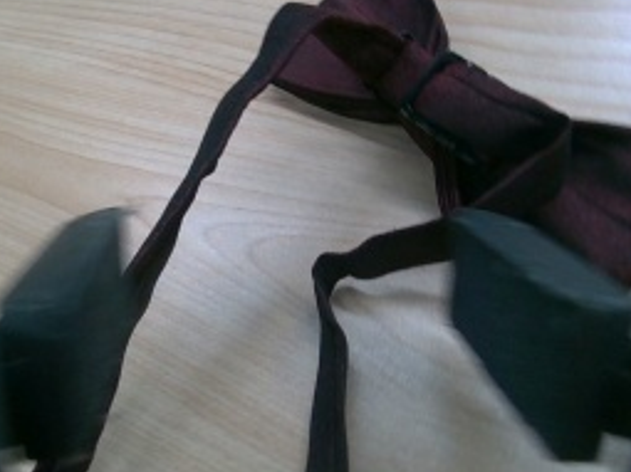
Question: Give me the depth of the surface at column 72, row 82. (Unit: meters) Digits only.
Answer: 0.200

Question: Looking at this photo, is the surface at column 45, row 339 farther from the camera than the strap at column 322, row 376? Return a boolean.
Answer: false

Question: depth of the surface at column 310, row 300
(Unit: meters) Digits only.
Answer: 0.142

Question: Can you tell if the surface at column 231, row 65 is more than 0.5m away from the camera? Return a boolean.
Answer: false

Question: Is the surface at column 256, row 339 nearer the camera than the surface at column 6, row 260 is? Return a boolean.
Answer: true

